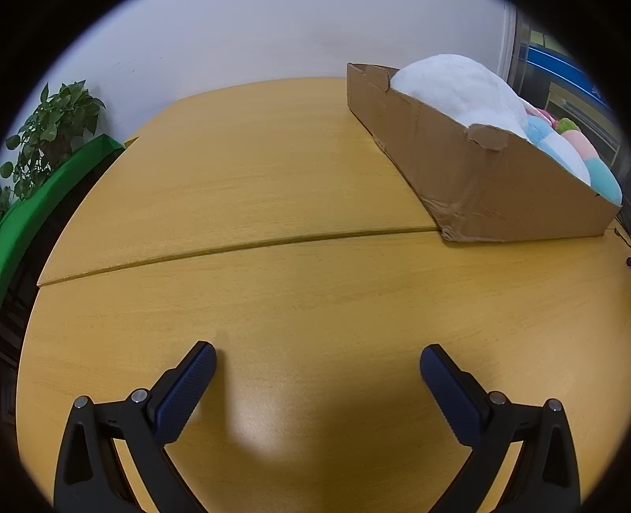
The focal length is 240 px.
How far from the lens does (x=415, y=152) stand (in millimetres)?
183

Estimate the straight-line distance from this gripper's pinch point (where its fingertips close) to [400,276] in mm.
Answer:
66

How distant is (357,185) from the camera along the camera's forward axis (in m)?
0.21

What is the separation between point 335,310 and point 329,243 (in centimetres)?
5.1

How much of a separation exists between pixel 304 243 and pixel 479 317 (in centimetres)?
13.0

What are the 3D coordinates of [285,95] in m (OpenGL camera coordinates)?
(-0.070, 0.392, -0.438)

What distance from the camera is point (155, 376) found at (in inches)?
4.35

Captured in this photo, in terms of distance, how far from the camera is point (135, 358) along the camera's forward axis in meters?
0.12

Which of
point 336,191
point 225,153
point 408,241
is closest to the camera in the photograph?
point 408,241

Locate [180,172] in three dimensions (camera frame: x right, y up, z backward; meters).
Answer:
(-0.162, 0.117, -0.238)

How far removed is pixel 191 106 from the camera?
460 mm

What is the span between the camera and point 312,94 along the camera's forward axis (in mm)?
439

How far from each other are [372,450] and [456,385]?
2.12 inches

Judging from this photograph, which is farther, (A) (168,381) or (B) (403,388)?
(B) (403,388)

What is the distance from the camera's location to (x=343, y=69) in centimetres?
60.4

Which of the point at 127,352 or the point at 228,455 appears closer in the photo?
the point at 228,455

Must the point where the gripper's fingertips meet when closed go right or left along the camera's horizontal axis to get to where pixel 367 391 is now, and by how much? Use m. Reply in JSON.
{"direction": "right", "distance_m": 0.026}

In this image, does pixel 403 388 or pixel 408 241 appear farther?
pixel 408 241

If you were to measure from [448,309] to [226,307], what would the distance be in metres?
0.14

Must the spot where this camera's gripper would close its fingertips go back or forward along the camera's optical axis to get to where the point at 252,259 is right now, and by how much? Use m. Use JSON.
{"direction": "forward", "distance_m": 0.029}

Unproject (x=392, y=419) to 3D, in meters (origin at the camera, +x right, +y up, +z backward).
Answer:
(0.038, -0.075, -0.101)

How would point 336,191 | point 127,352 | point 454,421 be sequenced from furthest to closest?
point 336,191 > point 127,352 > point 454,421

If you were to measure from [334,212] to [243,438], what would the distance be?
16.5 centimetres

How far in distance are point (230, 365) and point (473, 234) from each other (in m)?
0.19

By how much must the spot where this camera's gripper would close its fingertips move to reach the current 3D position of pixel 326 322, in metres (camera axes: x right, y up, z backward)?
(0.006, 0.006, -0.004)

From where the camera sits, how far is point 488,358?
11.3cm

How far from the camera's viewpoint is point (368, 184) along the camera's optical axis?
0.21 m
